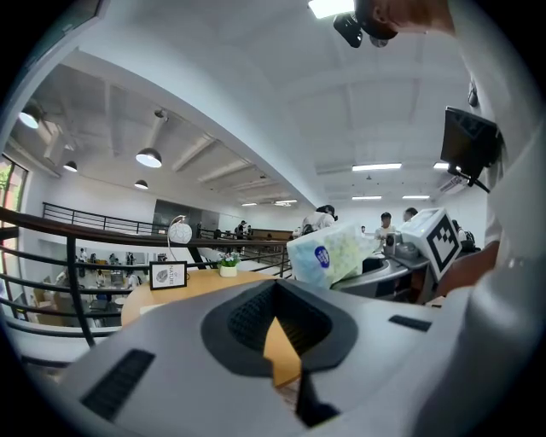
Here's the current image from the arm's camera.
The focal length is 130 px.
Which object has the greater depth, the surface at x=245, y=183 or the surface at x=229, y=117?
The surface at x=245, y=183
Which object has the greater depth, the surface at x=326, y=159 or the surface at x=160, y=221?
The surface at x=160, y=221
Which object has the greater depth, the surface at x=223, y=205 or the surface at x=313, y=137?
The surface at x=223, y=205
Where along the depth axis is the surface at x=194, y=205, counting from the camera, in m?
5.42 metres
